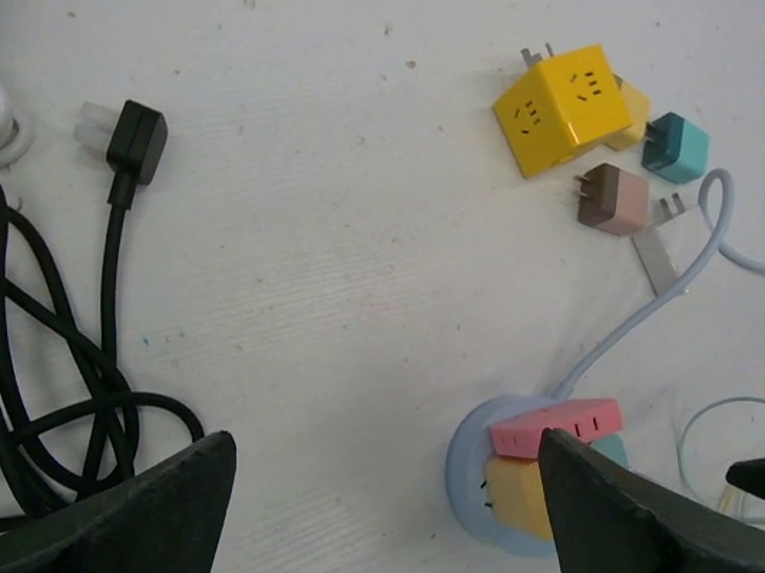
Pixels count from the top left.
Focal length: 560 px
Advance the TCP 50 cm along its approach direction: would it remain short of the yellow cube adaptor @ column 568, row 103? Format: JSON
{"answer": false}

closest to fingertips? the black plug @ column 131, row 138 / the brown adapter @ column 615, row 195
Format: JSON
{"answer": "black plug"}

Is the tool tip left of the yellow cube adaptor @ column 568, row 103? Format: JSON
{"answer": true}

